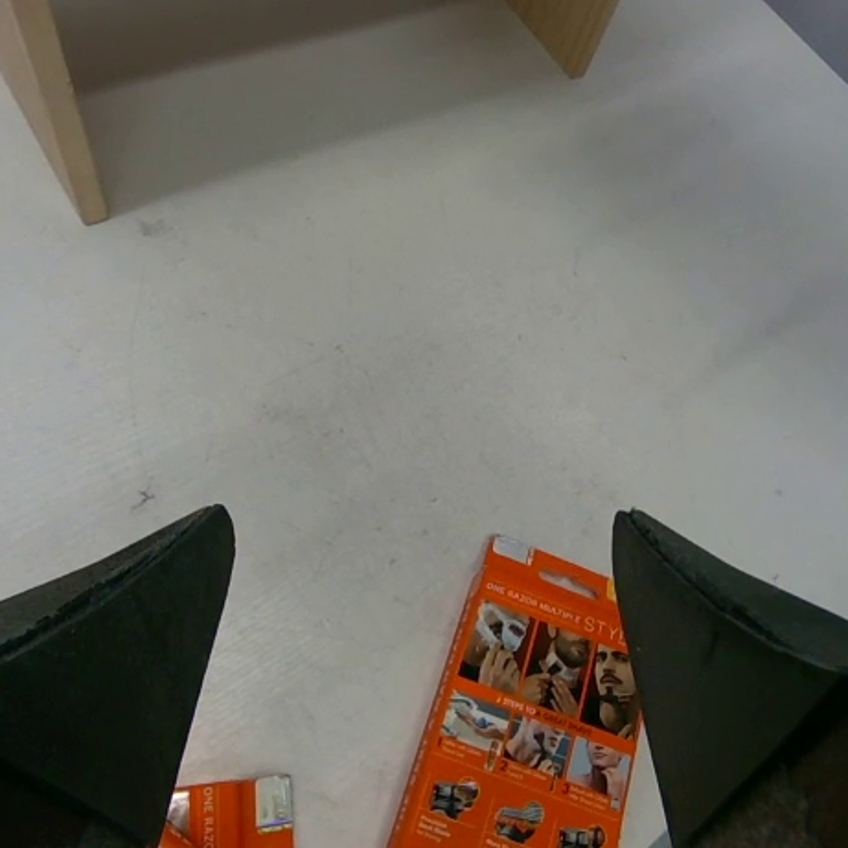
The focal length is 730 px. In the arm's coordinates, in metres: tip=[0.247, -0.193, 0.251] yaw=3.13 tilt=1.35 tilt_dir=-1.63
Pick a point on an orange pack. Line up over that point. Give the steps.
Orange pack: at (528, 747)
Spot straight below the gripper: (332, 678)
Offset right in the picture ~ 0.092 m
Offset up in the picture ~ -0.030 m
Picture right, in the arm's axes = (cos(yaw), sin(yaw)) = (cos(3.13), sin(3.13)) = (-1.000, 0.012)
Picture up, in the arm's axes = (-sin(yaw), cos(yaw)) = (-0.012, -1.000)
Move = offset right * picture right + offset up * picture up = 0.092 * (-1.000, 0.012) + (-0.030) * (-0.012, -1.000) = (-0.092, 0.031) m
Goal = tip + move = (0.247, -0.193) + (-0.092, 0.031) = (0.155, -0.162) m
Distance to move = sqrt((-0.092)**2 + 0.031**2) = 0.097 m
Lined up already (within 0.02 m)? 0.097 >= 0.02, so no
